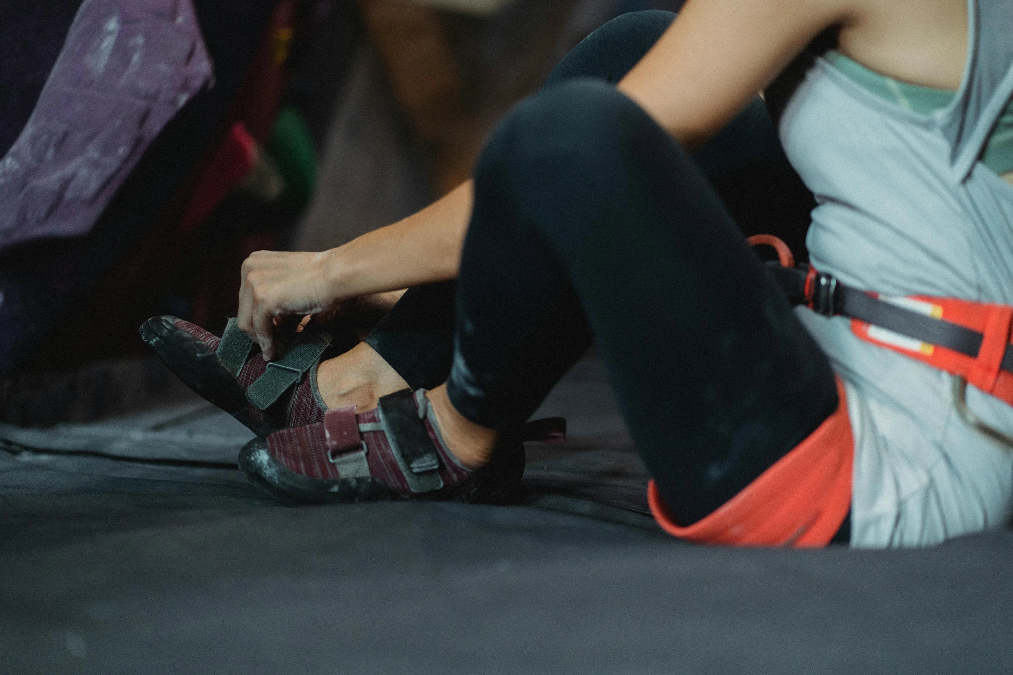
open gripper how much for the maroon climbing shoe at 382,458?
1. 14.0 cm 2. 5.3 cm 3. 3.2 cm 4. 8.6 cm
4
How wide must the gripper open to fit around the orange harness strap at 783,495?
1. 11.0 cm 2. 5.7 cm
2
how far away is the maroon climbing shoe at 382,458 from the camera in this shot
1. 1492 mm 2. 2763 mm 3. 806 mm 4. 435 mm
3
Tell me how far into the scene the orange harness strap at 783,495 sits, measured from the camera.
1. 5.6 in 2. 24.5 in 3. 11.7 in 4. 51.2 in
2
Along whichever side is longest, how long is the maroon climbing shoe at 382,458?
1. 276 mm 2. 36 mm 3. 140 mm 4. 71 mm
1
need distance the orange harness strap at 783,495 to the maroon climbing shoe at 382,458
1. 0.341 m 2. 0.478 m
1
